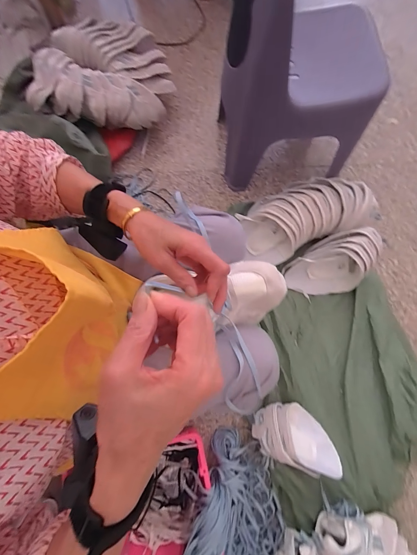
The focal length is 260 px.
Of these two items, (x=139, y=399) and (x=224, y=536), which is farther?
(x=224, y=536)

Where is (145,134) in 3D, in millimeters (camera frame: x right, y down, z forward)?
(-227, -517, 935)

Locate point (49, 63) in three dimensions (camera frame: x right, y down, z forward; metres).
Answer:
(-0.487, -0.654, 0.792)

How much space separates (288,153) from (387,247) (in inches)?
19.87

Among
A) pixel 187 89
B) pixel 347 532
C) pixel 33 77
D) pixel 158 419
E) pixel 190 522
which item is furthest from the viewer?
pixel 187 89

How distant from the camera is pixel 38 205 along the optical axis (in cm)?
35.3

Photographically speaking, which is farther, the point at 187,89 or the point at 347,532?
the point at 187,89

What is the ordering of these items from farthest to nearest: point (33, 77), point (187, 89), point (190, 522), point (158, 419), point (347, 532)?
point (187, 89)
point (33, 77)
point (190, 522)
point (347, 532)
point (158, 419)

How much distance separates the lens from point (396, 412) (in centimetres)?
76.3

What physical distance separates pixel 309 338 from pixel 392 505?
1.629 feet

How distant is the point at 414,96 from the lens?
1.072 metres

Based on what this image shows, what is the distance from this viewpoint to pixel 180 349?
0.172m

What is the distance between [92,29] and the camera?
823 millimetres

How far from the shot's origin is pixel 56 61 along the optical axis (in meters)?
0.820

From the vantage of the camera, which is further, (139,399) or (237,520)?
(237,520)

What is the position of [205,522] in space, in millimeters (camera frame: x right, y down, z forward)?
(-8, 599, 634)

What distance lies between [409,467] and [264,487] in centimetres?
44.2

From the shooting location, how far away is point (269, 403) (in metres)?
0.766

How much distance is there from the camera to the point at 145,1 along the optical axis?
3.186 feet

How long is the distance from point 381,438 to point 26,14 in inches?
70.59

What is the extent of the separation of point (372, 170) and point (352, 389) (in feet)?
2.564

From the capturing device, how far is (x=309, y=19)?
0.705 meters

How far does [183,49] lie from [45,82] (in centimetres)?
50.8
